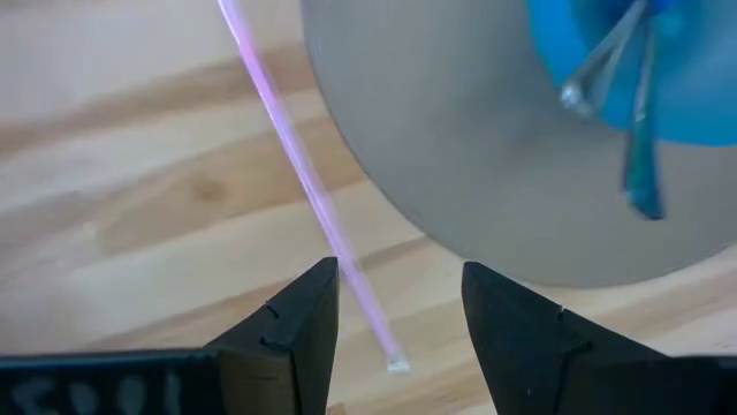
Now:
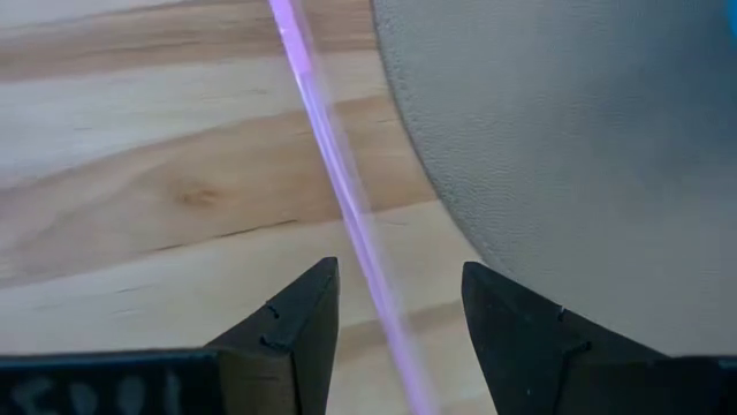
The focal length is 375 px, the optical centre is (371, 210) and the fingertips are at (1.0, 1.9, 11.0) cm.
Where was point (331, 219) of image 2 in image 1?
[300, 200]
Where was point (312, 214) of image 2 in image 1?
[287, 198]
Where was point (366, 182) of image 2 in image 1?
[320, 174]
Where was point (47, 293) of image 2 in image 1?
[119, 265]
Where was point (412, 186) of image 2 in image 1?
[350, 172]
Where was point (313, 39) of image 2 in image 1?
[276, 85]
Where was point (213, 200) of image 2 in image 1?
[221, 194]
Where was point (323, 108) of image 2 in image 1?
[287, 128]
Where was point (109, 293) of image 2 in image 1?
[160, 262]
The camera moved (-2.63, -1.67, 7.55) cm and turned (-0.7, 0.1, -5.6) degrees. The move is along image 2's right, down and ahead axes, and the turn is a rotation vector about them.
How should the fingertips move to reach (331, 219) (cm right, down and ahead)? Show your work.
Match in image 1: (300, 200)
Lens distortion: small
Without the rotation = (300, 200) rotated by (0.7, -0.1, 5.6) degrees = (301, 188)
Parallax in y = 188 - 219 = -31 px
Pixels from centre = 188 - 210 = -22 px
Depth = (focal length · move down - pixels from centre · move ahead) / parallax = (375 · (-1.67) - (-22) · 7.55) / (-31) = (-626.25 - (-166.1)) / (-31) = -460.15 / (-31) = 14.8 cm
Right of the camera = (x - centre x) · depth / focal length = (331 - 371) · 14.8 / 375 = -1.6 cm
Down from the camera = (y - centre y) · depth / focal length = (219 - 210) · 14.8 / 375 = 0.4 cm
Offset = (right, down, depth) - fingertips = (-1.6, 0.4, 14.8) - (1.0, 1.9, 11.0) = (-2.6, -1.5, 3.8) cm
Between the fingers? no
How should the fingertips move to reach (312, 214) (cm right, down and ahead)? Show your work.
Match in image 1: (287, 198)
Lens distortion: small
Without the rotation = (287, 198) rotated by (0.7, -0.1, 5.6) degrees = (288, 185)
Parallax in y = 185 - 214 = -29 px
Pixels from centre = 185 - 210 = -25 px
Depth = (focal length · move down - pixels from centre · move ahead) / parallax = (375 · (-1.67) - (-25) · 7.55) / (-29) = (-626.25 - (-188.75)) / (-29) = -437.5 / (-29) = 15.1 cm
Right of the camera = (x - centre x) · depth / focal length = (312 - 371) · 15.1 / 375 = -2.4 cm
Down from the camera = (y - centre y) · depth / focal length = (214 - 210) · 15.1 / 375 = 0.2 cm
Offset = (right, down, depth) - fingertips = (-2.4, 0.2, 15.1) - (1.0, 1.9, 11.0) = (-3.4, -1.7, 4.1) cm
Between the fingers? no
